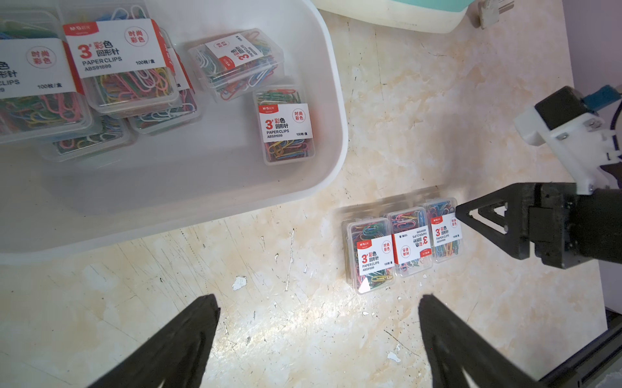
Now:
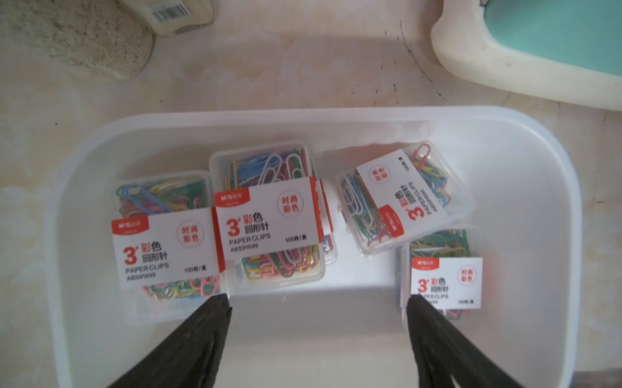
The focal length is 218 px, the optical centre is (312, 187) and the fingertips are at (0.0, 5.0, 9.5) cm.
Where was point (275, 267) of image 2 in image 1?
[134, 93]
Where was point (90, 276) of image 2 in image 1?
out of view
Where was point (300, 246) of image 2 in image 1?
[150, 68]
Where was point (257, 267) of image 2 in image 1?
[116, 95]
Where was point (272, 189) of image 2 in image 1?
[119, 25]
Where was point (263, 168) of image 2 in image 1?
[111, 18]
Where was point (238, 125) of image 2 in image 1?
out of view
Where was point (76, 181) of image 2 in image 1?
out of view
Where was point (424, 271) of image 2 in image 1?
[268, 114]
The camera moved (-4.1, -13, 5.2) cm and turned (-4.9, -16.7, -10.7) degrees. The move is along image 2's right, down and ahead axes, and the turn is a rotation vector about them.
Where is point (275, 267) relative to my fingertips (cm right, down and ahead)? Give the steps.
Match in image 1: (134, 93)
Lens distortion: small
Without the rotation = (134, 93) rotated by (4.9, 16.7, 10.7) degrees = (235, 64)
Parallax in y = 64 - 267 = -203 px
Pixels from centre = 64 - 187 = -123 px
Depth = (focal length * move down - pixels from centre * move ahead) / parallax = (218 * (-13) - (-123) * 5.2) / (-203) = (-2834 - (-639.6)) / (-203) = -2194.4 / (-203) = 10.8 cm
Right of the camera ~ -1.8 cm
Down from the camera ~ 3.8 cm
From the fingertips = (right, down, depth) - fingertips = (-1.8, 3.8, 10.8) - (0.0, 5.0, 9.5) = (-1.8, -1.2, 1.3) cm
Would the fingertips close on that exact spot? no
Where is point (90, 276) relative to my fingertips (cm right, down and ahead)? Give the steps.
Match in image 1: out of view, so can't triangulate
Estimated depth ~ 10.3 cm
Right of the camera ~ -10.6 cm
Down from the camera ~ 4.0 cm
From the fingertips = (right, down, depth) - fingertips = (-10.6, 4.0, 10.3) - (0.0, 5.0, 9.5) = (-10.6, -1.0, 0.8) cm
Would the fingertips close on that exact spot? no
